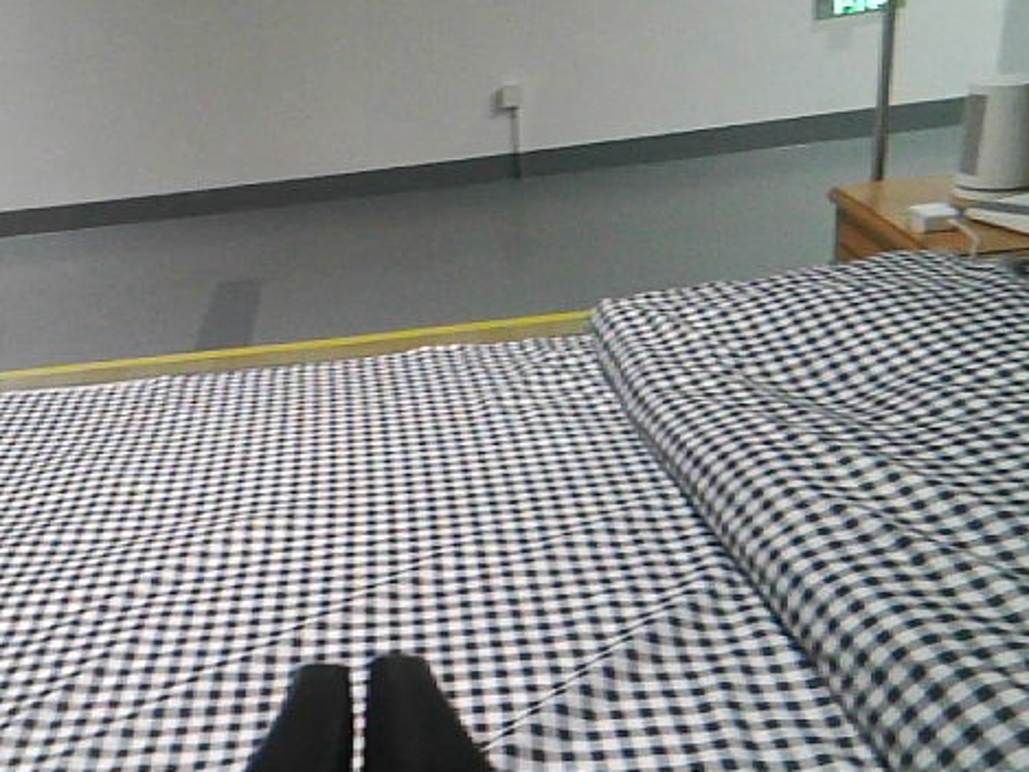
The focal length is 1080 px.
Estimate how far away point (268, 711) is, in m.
0.84
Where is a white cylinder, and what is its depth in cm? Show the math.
Position in the image: (1001, 156)
Opposite edges: (995, 190), (1010, 75)
Size in the image = sqrt((1010 - 995)^2 + (190 - 75)^2) = 116 px
Real size ≈ 18.1 cm
Distance = focal length * real size / size in the image = 1080 * 18.1 / 116 = 168.5 cm
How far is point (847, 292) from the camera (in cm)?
127.2
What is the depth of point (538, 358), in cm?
144.6
